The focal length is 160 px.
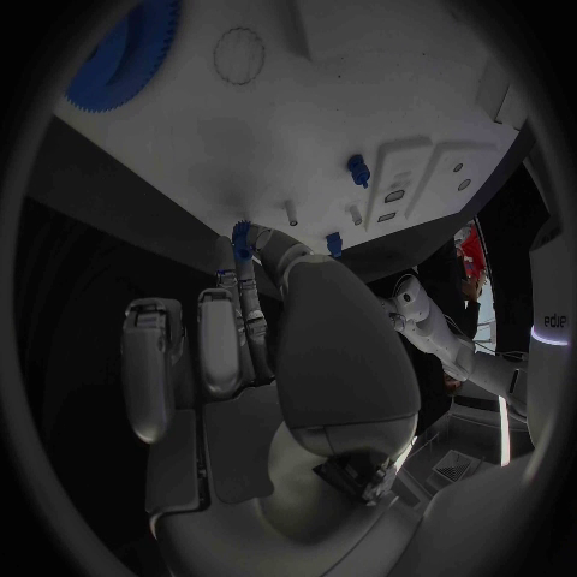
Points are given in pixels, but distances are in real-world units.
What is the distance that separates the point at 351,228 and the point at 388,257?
242 millimetres

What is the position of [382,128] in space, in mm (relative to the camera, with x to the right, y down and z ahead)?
(70, -92, 81)

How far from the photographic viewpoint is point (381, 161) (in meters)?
0.102

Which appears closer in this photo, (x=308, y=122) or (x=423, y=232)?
(x=308, y=122)

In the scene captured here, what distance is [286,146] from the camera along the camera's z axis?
3.56 inches

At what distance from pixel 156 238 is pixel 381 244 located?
35.8cm

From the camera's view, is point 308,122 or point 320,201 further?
point 320,201

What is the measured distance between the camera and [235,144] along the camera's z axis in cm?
8.1

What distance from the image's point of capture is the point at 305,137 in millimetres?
87

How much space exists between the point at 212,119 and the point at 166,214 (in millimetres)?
86

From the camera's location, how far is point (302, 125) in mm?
79

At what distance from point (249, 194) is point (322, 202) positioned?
0.239ft

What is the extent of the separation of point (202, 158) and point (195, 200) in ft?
0.109

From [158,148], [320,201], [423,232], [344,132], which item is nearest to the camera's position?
[158,148]

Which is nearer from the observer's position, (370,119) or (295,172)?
(370,119)

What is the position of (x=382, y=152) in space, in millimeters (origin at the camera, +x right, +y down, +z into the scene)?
(77, -86, 96)

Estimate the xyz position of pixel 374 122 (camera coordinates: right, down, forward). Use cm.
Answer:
(6.1, -9.0, 7.7)

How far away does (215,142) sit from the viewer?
76 mm

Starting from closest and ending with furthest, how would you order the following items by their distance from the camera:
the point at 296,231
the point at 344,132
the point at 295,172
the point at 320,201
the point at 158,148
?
the point at 158,148 → the point at 344,132 → the point at 295,172 → the point at 320,201 → the point at 296,231

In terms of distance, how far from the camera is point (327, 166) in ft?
0.363

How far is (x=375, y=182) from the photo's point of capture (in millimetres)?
124

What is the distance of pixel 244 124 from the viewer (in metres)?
0.072

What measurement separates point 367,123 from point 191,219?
156mm
